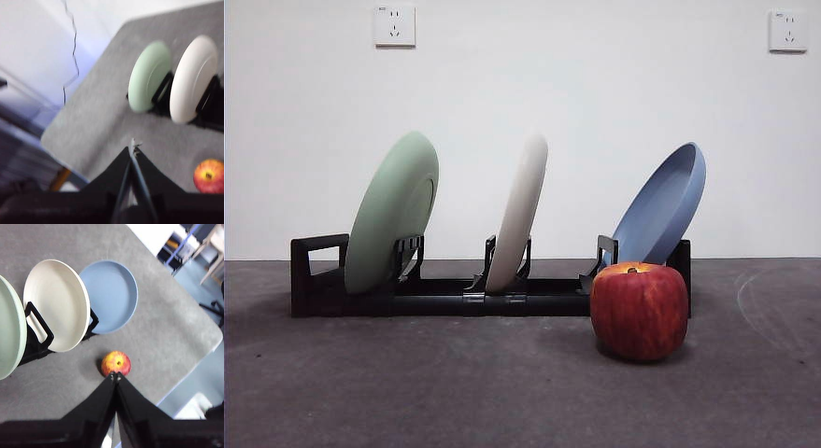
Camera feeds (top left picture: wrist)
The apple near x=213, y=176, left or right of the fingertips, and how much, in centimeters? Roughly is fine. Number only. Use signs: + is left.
-15

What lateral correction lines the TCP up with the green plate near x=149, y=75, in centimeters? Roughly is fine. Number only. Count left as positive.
-4

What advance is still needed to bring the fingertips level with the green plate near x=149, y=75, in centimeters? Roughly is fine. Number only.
39

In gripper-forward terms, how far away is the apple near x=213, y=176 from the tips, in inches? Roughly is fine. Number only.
8

